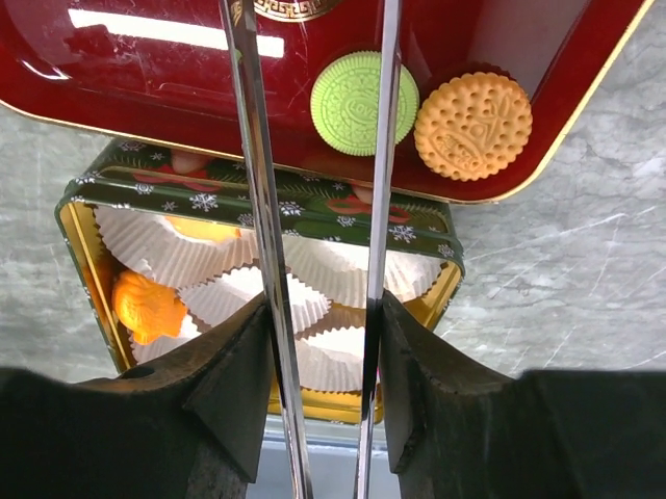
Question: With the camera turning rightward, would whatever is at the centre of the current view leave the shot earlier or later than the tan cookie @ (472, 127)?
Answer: earlier

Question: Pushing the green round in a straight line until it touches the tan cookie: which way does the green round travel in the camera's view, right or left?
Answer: right

